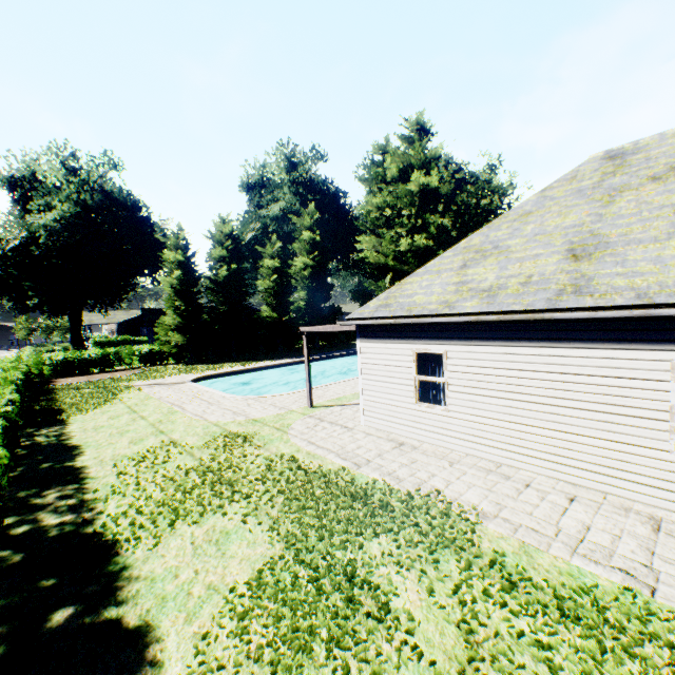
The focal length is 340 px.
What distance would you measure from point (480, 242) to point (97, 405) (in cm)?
1730

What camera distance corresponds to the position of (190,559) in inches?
201

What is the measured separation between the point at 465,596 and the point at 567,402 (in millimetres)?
4223

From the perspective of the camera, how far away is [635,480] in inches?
232

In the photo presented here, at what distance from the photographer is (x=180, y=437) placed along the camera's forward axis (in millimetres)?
10703

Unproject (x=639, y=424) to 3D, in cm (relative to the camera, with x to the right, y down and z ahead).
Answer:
(519, 150, 580)

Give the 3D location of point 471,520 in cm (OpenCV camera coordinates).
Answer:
(226, 307, 567)

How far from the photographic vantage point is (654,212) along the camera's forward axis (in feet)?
22.5

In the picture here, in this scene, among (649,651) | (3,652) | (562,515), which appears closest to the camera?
(649,651)

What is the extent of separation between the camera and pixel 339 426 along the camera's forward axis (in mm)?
10844

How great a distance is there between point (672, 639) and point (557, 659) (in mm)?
1293

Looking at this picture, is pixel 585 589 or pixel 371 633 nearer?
pixel 371 633

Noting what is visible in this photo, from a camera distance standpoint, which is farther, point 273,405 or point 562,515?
point 273,405

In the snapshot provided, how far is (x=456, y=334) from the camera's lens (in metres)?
8.19

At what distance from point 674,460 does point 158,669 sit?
7.76 metres

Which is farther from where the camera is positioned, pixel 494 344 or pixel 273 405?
pixel 273 405

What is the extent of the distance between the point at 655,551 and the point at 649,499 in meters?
1.38

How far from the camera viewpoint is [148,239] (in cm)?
4956

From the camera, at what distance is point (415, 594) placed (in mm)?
4250

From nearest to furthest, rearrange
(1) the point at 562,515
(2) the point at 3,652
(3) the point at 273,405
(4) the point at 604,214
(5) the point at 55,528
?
(2) the point at 3,652 → (1) the point at 562,515 → (5) the point at 55,528 → (4) the point at 604,214 → (3) the point at 273,405

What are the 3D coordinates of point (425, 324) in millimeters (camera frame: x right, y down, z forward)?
(2295, -344, 8797)

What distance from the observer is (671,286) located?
17.7 ft

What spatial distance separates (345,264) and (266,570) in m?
61.7
